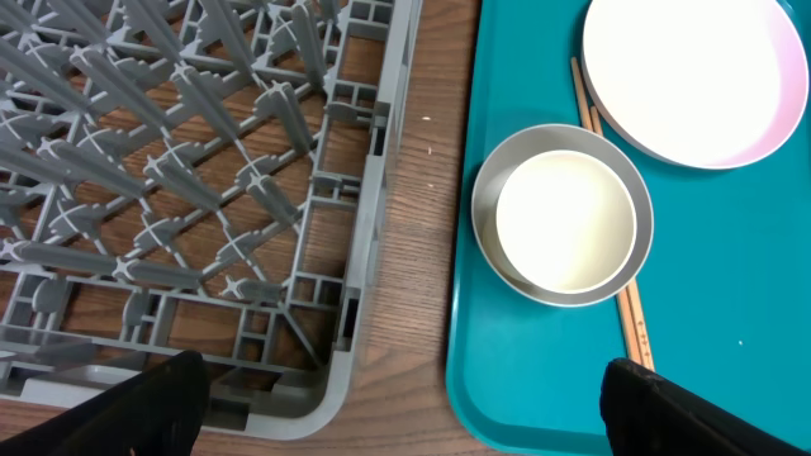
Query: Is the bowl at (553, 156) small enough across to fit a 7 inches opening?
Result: Yes
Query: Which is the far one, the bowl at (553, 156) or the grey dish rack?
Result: The grey dish rack
